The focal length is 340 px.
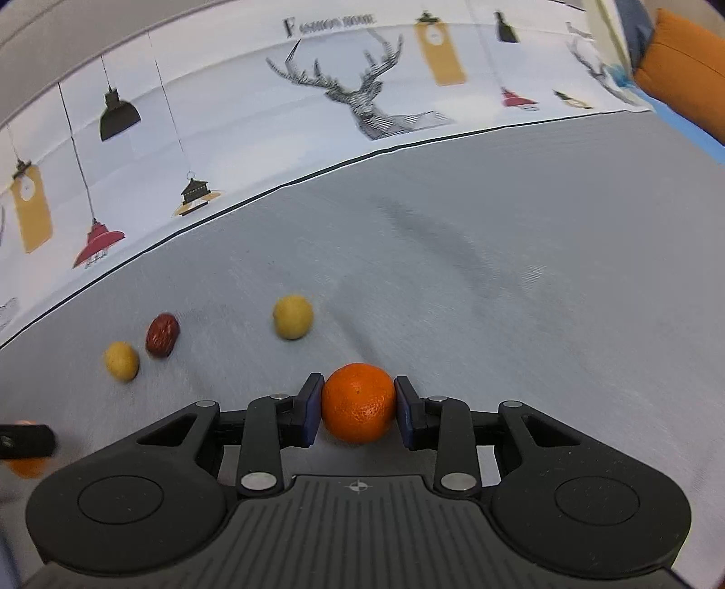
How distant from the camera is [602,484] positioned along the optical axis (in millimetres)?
47

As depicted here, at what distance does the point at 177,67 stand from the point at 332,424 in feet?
1.408

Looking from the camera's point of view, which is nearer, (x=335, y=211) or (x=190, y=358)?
(x=190, y=358)

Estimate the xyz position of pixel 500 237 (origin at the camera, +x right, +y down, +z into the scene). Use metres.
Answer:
(0.104, -0.050, 0.235)

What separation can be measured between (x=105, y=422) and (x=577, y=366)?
0.299m

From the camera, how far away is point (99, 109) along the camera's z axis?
27.2 cm

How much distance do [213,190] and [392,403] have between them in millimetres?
315

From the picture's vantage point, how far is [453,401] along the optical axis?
97 millimetres

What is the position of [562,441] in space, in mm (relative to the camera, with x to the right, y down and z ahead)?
(51, 35, 70)

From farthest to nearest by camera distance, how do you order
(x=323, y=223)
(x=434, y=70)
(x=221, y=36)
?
(x=434, y=70), (x=221, y=36), (x=323, y=223)

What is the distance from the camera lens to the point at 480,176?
292mm

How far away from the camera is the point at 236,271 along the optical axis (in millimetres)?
247

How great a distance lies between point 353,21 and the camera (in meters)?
0.339

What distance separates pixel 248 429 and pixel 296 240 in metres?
0.201

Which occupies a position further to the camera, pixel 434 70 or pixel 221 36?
pixel 434 70

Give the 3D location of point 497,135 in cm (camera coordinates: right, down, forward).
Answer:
(16.6, -20.3, 35.0)

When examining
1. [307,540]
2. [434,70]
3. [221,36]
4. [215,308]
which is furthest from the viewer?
[434,70]

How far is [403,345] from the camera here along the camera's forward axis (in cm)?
18.8

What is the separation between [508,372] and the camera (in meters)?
0.167

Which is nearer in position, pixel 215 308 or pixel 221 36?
pixel 215 308

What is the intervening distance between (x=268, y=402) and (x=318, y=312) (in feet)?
0.399

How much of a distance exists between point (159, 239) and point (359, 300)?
22.2 cm

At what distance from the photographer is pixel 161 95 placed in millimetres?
300
